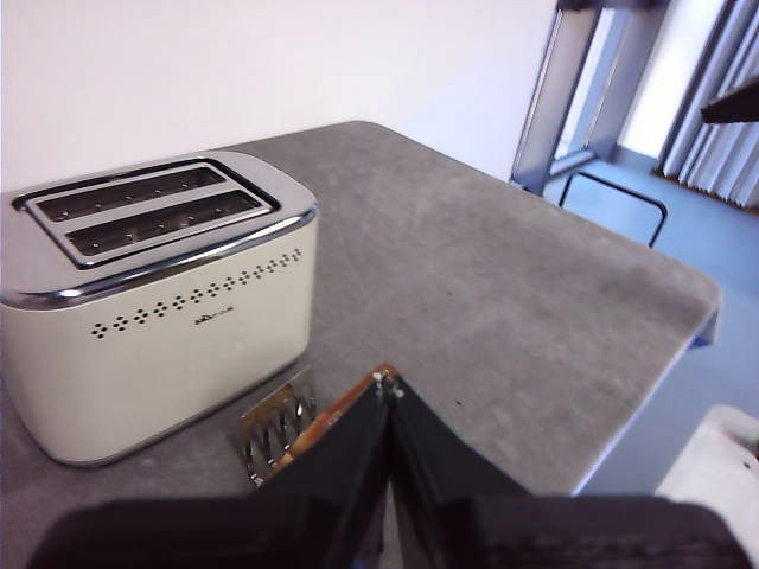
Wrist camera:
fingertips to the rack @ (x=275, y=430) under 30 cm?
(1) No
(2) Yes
1
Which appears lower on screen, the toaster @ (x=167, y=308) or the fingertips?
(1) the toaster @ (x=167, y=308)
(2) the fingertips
2
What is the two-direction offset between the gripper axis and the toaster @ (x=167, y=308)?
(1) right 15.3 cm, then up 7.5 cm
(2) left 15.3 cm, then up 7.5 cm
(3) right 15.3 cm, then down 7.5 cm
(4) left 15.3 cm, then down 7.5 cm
4
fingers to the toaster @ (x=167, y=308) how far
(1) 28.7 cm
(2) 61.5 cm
1
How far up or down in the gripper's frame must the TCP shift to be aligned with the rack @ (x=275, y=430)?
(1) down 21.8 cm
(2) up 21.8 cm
1
